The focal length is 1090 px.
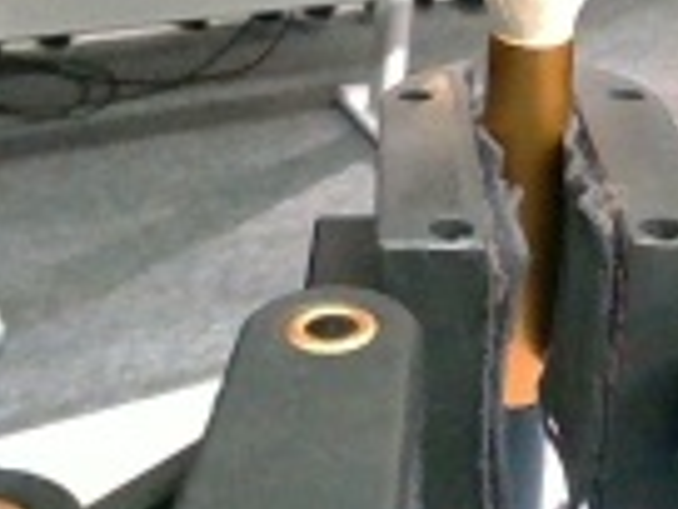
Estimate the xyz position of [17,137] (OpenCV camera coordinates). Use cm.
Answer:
(-53.2, -19.9, 182.9)

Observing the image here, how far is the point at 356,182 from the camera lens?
5.793ft

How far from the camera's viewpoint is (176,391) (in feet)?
4.422

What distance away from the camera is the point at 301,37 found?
2.219 m

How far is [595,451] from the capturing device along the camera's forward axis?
86 mm

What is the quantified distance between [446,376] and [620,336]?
1.3 cm

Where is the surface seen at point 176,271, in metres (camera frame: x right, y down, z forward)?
(-0.222, 0.020, 1.541)

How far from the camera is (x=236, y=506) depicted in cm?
5.9

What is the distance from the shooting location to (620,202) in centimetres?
8.3

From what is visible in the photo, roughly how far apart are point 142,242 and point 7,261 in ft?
0.607

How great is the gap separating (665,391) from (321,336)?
0.027 meters

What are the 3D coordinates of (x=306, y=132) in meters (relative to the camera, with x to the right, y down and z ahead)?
(-0.054, -0.216, 1.894)

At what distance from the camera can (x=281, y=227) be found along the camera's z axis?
164.5 centimetres

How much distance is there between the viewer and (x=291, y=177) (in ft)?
5.789

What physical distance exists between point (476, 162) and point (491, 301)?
1.5cm

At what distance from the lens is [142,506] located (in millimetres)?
70

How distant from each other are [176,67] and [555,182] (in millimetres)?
2028

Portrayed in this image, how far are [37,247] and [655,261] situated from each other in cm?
156.7
